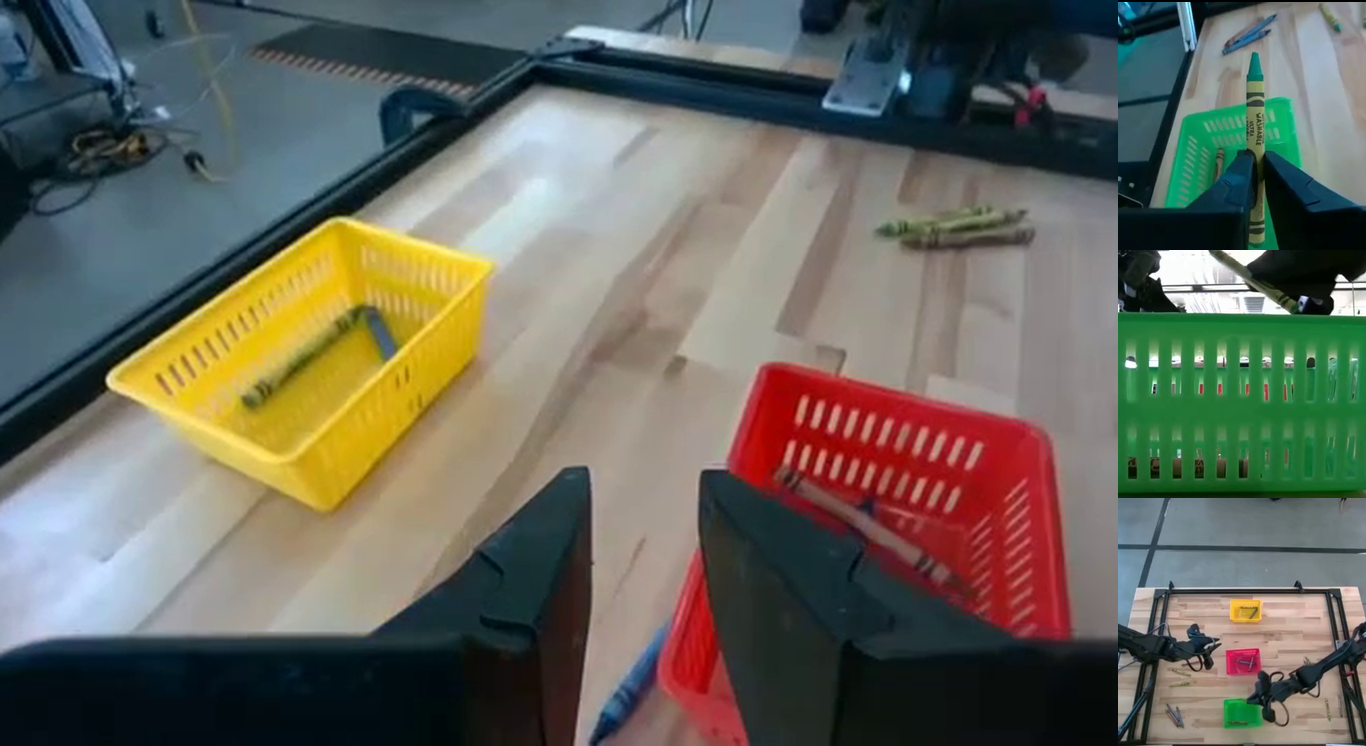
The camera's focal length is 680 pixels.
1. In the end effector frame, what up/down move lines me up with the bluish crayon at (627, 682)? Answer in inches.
5.2 down
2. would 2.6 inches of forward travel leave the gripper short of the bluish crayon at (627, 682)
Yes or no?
yes
